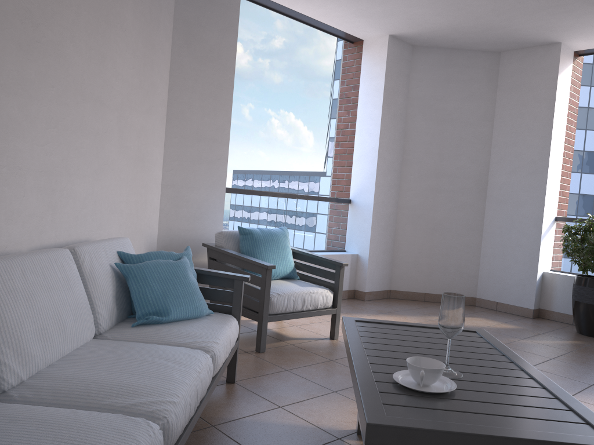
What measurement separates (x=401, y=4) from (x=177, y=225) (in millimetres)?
2844

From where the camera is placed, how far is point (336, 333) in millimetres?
3933

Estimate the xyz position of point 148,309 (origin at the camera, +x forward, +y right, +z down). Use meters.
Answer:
(2.34, -0.68, 0.40)

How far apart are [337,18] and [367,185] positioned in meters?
1.76

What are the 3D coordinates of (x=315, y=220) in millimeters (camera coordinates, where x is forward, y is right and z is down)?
(5512, 196, -22)

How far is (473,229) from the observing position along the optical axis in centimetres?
589

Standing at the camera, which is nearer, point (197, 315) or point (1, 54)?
point (1, 54)

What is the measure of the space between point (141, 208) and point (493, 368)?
2456 mm

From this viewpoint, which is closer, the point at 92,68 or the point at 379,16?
the point at 92,68

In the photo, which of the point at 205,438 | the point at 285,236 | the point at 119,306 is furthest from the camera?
the point at 285,236

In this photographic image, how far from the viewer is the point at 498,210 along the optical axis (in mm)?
5760

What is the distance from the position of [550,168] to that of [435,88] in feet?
4.99

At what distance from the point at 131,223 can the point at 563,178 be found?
15.3ft

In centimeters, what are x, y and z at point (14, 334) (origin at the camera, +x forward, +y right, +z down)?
(158, -87, 34)

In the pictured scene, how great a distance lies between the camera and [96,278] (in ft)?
7.30

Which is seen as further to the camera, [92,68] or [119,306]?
[92,68]

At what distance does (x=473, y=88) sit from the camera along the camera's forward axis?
19.1 ft

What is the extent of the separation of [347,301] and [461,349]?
11.1ft

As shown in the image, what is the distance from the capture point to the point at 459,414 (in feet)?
4.80

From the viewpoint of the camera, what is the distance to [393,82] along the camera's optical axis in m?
5.66

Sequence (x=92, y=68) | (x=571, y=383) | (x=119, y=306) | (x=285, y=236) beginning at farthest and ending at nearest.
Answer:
(x=285, y=236), (x=571, y=383), (x=92, y=68), (x=119, y=306)

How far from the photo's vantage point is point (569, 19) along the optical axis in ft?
15.5

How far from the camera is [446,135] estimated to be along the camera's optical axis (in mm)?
5860
